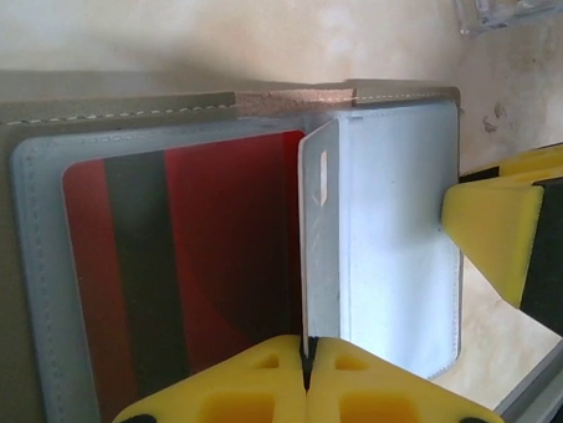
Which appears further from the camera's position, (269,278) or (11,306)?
(269,278)

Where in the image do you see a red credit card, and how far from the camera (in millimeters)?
[224,258], 109 millimeters

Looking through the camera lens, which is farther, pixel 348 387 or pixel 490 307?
pixel 490 307

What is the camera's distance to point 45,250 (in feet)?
0.28

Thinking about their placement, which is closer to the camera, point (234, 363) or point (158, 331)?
point (234, 363)

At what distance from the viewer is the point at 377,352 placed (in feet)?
0.49

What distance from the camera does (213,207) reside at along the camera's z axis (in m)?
0.11

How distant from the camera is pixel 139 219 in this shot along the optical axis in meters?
0.10

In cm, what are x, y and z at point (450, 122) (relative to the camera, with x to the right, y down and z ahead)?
(5.6, -2.9, 15.8)

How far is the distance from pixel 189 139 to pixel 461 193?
9.0 centimetres

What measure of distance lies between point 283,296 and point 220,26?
0.213 ft

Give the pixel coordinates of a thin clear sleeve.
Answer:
(322, 244)

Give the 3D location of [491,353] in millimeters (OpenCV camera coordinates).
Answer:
(98, 67, 227)

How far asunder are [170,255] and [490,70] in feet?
0.49

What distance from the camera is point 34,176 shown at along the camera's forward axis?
8.4 centimetres

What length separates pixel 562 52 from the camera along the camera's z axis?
234mm

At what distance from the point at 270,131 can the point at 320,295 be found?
41 mm

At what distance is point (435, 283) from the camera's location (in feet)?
0.54

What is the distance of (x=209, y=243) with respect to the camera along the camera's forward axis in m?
0.11
